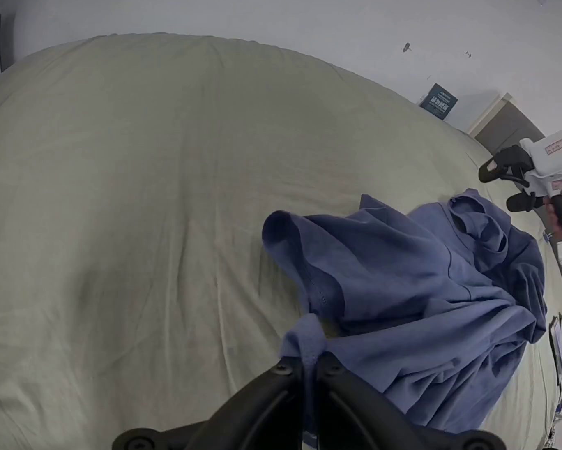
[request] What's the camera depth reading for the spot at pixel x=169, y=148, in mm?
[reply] It's roughly 204 millimeters from the lens.
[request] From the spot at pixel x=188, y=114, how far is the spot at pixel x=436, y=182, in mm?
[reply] Roughly 391 millimeters.
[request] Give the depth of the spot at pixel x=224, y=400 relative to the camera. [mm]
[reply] The spot at pixel x=224, y=400 sits about 105 millimeters away.
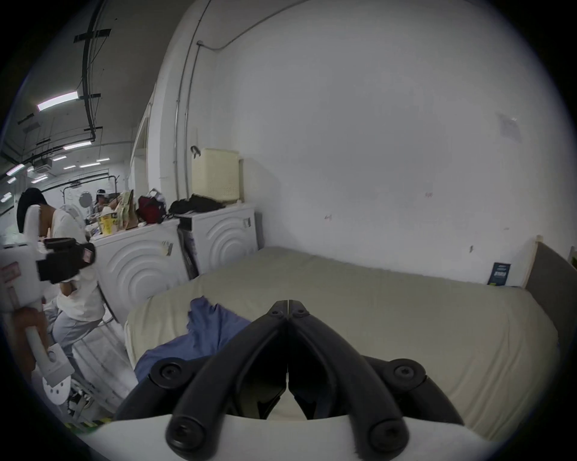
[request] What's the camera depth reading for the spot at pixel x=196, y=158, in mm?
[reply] It's roughly 1231 millimeters from the lens.
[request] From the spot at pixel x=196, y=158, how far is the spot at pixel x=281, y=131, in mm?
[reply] Roughly 746 millimeters.
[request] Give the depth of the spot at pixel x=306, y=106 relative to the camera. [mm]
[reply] The spot at pixel x=306, y=106 sits about 1026 millimeters away.
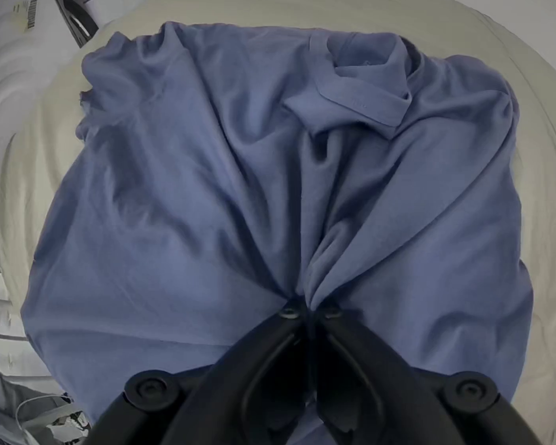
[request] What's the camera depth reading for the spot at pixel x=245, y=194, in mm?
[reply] It's roughly 128 millimeters from the lens.
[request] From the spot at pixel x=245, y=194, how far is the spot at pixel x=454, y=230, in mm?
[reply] Roughly 131 millimeters.
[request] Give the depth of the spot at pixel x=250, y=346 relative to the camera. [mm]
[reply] The spot at pixel x=250, y=346 sits about 72 millimeters away.
